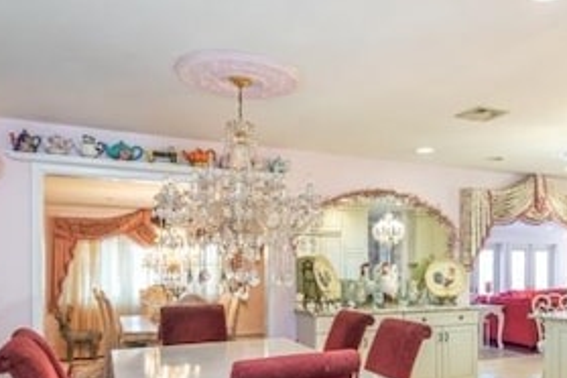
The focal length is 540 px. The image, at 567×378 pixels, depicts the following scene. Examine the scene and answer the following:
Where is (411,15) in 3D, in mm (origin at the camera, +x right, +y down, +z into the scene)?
(576, -741, 2451)

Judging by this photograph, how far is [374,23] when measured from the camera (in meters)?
2.56

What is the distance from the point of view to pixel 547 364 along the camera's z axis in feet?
13.3

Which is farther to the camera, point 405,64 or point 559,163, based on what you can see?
point 559,163

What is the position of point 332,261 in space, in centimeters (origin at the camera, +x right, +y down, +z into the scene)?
(53, 75, 551)

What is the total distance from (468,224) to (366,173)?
4.28ft

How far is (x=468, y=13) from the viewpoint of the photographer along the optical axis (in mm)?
2393

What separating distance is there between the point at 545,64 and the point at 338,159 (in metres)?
2.77

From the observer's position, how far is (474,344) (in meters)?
5.10

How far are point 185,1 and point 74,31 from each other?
0.68 metres

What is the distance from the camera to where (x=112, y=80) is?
3.52 meters

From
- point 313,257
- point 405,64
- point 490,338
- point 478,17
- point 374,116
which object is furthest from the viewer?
point 490,338

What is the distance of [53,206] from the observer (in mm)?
8432

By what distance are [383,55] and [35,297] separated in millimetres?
3162

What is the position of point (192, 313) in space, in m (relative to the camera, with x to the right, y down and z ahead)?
(-0.69, 1.00, 4.33)

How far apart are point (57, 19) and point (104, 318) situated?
529cm

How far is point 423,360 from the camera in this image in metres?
4.87

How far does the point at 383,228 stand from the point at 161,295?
3.60 meters

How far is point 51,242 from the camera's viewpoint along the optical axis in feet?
27.1

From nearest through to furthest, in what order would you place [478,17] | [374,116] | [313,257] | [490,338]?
1. [478,17]
2. [374,116]
3. [313,257]
4. [490,338]

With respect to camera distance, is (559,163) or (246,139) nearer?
(246,139)

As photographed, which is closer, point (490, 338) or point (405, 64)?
point (405, 64)

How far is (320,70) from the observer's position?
3.17 meters
